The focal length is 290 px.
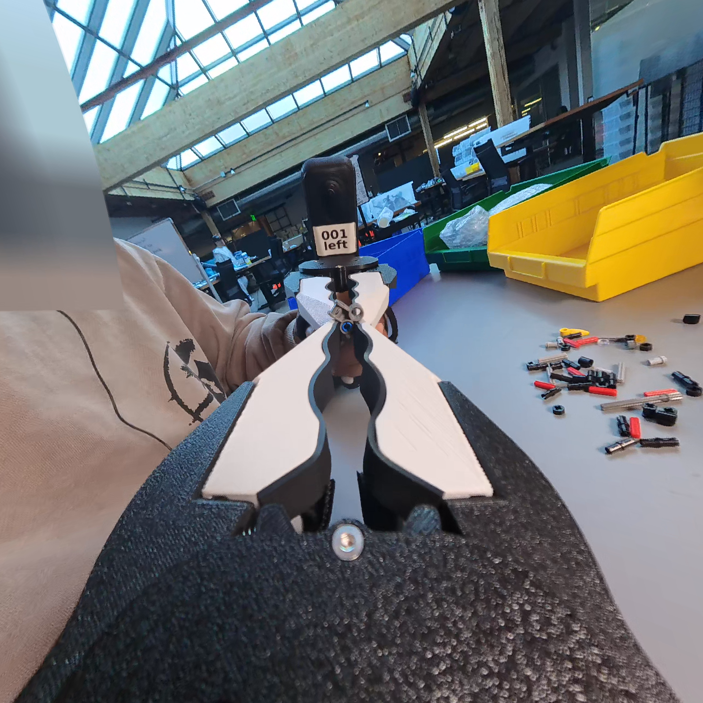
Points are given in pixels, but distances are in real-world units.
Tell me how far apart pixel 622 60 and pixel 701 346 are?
628.2 centimetres

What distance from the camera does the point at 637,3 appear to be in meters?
3.562

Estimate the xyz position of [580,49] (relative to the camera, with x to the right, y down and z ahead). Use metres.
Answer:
(3.407, -4.484, 4.380)

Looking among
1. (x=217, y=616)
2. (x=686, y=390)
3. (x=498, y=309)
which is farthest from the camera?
(x=498, y=309)

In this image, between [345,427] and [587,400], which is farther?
[345,427]

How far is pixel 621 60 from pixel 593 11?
86.3 cm

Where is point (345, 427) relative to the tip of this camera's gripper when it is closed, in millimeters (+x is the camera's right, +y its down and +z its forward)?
(-7, 93, 154)

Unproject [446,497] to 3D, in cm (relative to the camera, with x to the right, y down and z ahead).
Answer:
(2.0, 3.1, 6.3)

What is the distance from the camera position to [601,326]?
0.954ft

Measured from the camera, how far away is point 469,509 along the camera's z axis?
6.1cm

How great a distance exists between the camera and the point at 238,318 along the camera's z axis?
0.442 m

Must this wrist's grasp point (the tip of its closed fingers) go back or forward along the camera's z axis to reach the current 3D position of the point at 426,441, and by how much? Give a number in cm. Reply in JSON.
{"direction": "back", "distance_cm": 7.8}

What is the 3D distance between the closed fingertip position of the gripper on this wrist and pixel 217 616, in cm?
12.3

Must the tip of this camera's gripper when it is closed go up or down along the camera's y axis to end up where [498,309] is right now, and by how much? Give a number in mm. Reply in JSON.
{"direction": "up", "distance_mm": 43}

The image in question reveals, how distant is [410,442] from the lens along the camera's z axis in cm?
7.5

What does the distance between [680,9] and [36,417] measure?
613.0 cm

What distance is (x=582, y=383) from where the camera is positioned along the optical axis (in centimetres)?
23.1

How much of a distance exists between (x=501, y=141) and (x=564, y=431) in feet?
14.492

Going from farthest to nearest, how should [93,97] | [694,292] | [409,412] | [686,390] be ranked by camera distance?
[93,97], [694,292], [686,390], [409,412]

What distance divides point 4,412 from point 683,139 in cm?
80.9

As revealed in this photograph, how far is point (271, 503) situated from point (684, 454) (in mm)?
230

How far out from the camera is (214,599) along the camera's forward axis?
1.76 inches

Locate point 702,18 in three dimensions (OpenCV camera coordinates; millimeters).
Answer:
(3672, -3481, 3083)

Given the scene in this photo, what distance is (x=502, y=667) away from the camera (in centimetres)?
3.9

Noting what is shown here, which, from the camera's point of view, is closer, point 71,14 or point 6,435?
point 6,435

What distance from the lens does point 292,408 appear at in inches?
3.32

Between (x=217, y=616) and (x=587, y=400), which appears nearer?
(x=217, y=616)
